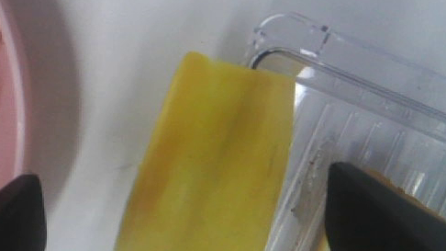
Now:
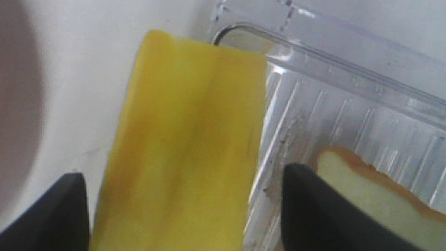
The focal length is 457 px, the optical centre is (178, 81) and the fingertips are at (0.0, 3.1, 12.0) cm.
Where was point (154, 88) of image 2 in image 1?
[188, 106]
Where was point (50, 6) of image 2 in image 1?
[91, 26]
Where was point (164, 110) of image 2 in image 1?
[196, 127]
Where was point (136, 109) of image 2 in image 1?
[168, 126]
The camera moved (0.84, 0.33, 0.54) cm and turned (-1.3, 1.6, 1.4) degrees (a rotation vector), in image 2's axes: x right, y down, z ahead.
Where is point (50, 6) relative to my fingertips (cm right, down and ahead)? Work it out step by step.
Match in image 1: (91, 26)
Lens distortion: small
With the camera's turn undone = (91, 26) rotated by (1.3, -1.6, -1.4) degrees = (76, 17)
Shift in x = 76 - 50 = 26 px
Pixels from centre = 76 - 178 = -102 px
Depth = (focal length * move right - pixels from centre * move ahead) / shift = (457 * 0.84 - (-102) * 0.54) / 26 = (383.88 - (-55.08)) / 26 = 438.96 / 26 = 16.9 cm
Right of the camera = (x - centre x) * depth / focal length = (50 - 178) * 16.9 / 457 = -4.7 cm
Down from the camera = (y - centre y) * depth / focal length = (6 - 81) * 16.9 / 457 = -2.8 cm
From the fingertips = (right, down, depth) - fingertips = (-4.7, -2.8, 16.9) - (0.0, 3.1, 12.0) = (-4.7, -5.9, 4.9) cm
Between the fingers? no
